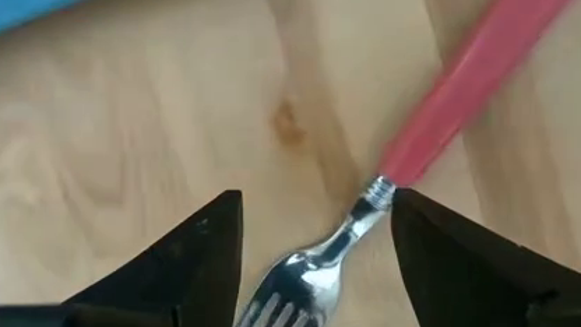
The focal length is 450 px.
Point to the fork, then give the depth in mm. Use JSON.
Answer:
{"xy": [483, 39], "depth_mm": 148}

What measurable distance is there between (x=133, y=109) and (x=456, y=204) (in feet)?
0.396

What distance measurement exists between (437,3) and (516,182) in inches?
2.64

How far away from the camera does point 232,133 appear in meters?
0.162

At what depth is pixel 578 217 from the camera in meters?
0.160

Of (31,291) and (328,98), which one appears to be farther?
(31,291)

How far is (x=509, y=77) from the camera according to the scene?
15.1 centimetres

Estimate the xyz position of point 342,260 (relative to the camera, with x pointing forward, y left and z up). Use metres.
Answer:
(0.168, -0.019, -0.035)

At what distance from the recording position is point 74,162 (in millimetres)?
169

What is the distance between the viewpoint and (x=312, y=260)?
0.169 m

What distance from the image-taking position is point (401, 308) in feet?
0.560

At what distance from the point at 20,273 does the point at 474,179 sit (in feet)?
0.582

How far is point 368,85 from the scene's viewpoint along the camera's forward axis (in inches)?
6.14

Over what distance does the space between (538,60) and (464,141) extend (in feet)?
0.117

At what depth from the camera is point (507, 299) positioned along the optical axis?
0.063 m

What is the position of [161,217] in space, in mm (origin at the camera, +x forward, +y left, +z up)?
(170, 49, -20)

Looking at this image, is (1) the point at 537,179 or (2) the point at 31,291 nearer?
(1) the point at 537,179
